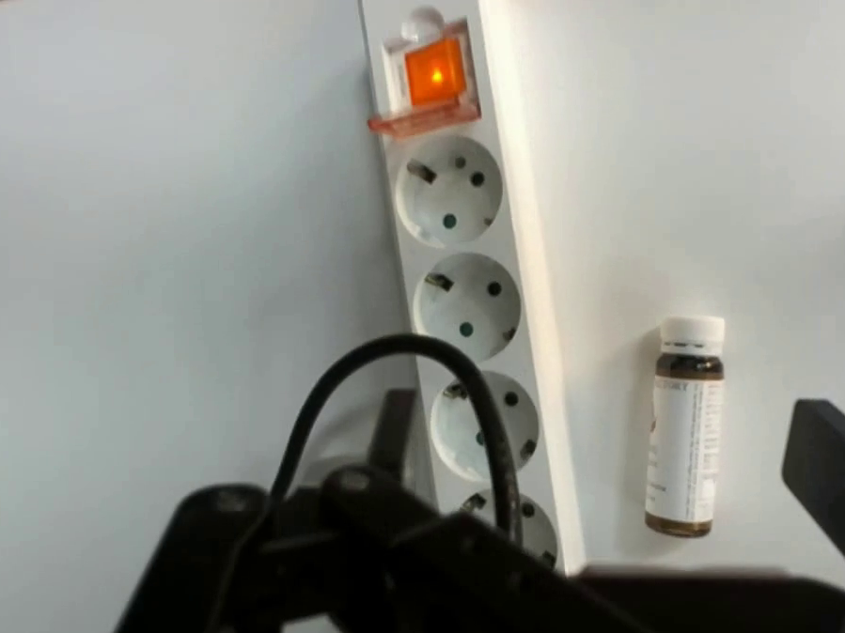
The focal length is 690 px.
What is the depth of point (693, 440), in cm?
24.5
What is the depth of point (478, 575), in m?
0.09
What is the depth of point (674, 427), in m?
0.25
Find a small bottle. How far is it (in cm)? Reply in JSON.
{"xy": [686, 450], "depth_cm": 24.6}
